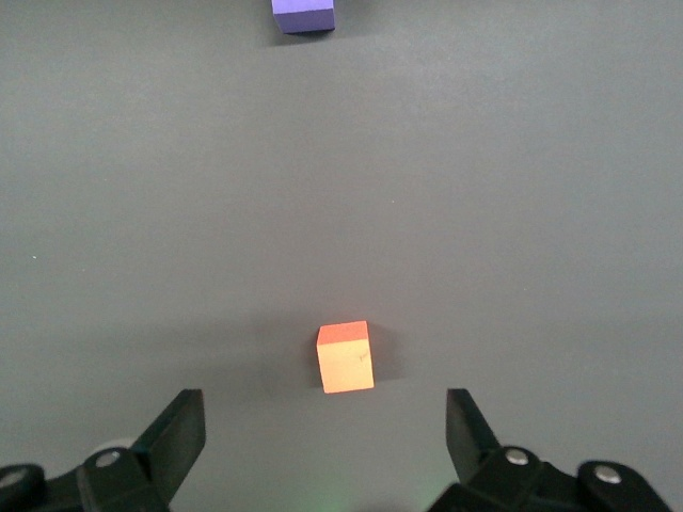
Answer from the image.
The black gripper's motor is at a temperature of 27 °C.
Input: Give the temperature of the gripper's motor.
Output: 27 °C
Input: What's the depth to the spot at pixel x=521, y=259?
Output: 20 in
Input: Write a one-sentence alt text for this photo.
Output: An orange block and a partly visible purple block sit on a plain grey surface, with two black gripper fingers at the bottom edge.
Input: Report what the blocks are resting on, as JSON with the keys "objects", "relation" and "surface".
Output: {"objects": "blocks", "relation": "on", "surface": "plain grey surface"}
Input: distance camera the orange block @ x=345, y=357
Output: 19 in
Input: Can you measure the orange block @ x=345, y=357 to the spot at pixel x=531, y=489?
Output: 16 in
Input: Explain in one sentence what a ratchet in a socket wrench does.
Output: It lets the handle turn the fastener in one direction and swing back freely in the other without being removed.
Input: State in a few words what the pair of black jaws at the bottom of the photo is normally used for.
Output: Gripping and picking up objects
